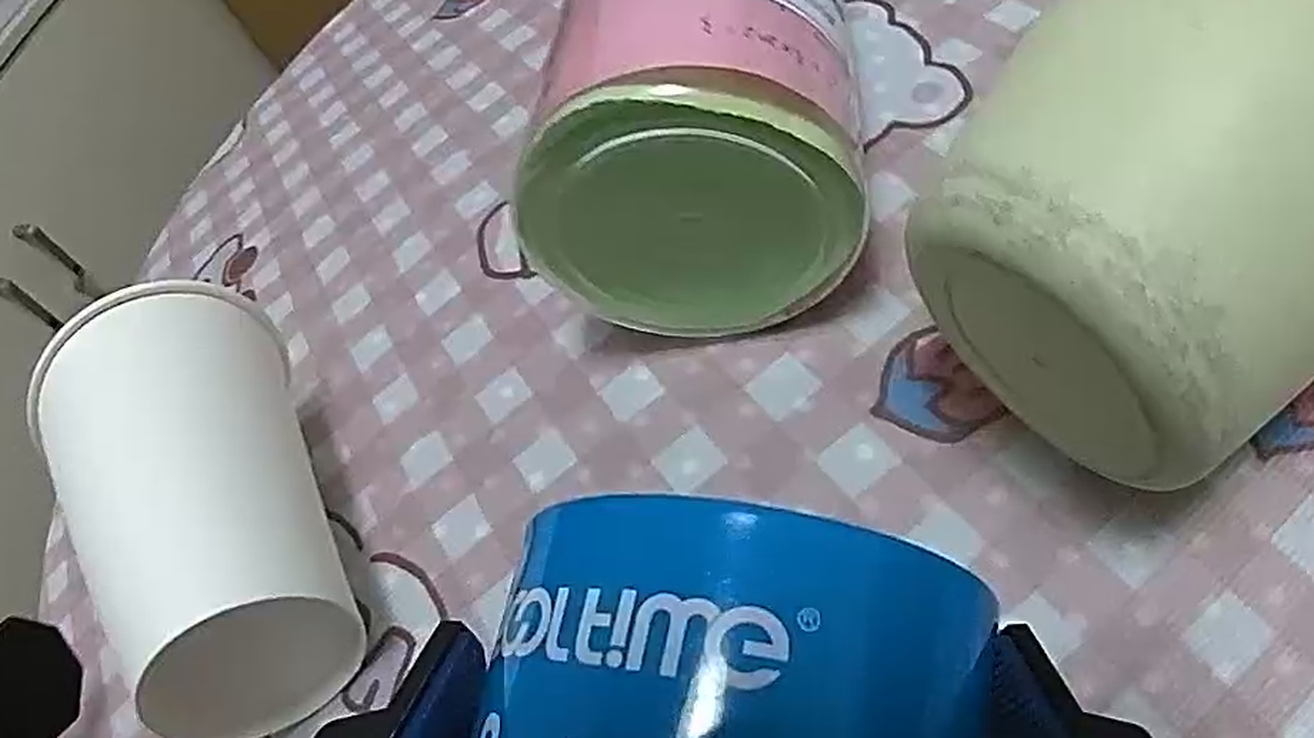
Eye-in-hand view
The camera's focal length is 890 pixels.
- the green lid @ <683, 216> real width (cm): 6
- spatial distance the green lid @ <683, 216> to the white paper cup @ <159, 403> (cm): 11
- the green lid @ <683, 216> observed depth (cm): 16
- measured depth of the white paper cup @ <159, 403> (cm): 15
